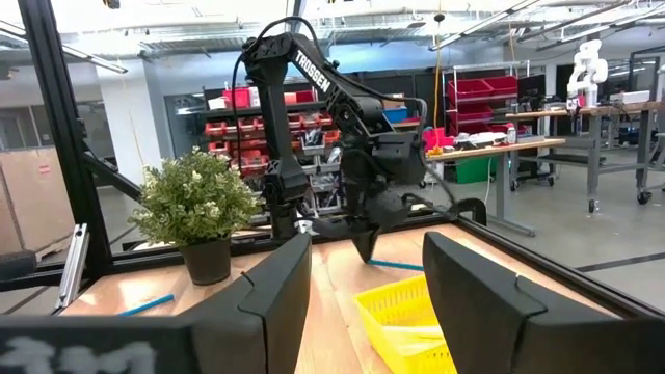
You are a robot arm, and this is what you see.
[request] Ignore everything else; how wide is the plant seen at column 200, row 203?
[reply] 18.2 centimetres
